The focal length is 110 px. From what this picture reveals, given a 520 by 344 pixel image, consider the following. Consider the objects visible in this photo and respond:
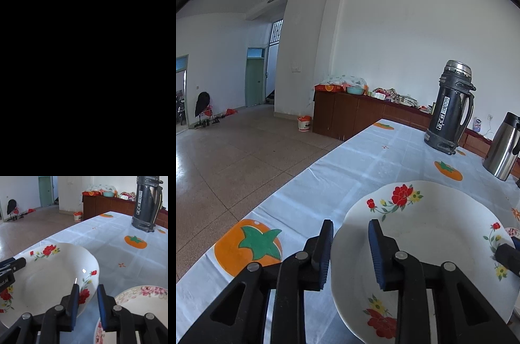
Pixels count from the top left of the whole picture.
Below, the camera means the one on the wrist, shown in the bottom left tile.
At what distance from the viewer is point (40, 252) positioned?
0.662 feet

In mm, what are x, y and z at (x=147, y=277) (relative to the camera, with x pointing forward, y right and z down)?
(223, 150, 41)

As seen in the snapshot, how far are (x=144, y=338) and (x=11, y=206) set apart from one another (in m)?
5.423

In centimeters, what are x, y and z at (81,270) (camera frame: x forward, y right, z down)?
(16.6, -0.4, 1.6)

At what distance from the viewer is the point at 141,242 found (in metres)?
0.356

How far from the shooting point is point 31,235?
7.612 ft

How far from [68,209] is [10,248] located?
2411 millimetres

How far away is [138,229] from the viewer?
458 mm

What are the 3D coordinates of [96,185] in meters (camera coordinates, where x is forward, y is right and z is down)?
(2.385, 0.319, -2.017)

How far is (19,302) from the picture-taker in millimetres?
142

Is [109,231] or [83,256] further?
[109,231]

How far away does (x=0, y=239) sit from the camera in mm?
2378

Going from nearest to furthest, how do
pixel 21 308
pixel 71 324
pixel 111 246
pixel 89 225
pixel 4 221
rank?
pixel 71 324, pixel 21 308, pixel 111 246, pixel 89 225, pixel 4 221

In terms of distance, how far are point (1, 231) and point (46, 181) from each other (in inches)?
147.94

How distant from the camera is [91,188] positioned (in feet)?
7.360

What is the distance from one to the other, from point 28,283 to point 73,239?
9.26 inches

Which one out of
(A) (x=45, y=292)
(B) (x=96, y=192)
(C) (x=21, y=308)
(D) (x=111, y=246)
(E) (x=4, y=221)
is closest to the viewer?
(C) (x=21, y=308)

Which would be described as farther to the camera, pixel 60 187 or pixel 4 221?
pixel 4 221

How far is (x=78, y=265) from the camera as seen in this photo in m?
0.175

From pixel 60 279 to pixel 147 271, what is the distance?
20.7cm

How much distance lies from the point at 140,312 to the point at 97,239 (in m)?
0.270

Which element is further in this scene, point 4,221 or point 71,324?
point 4,221

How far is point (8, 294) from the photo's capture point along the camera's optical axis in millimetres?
139
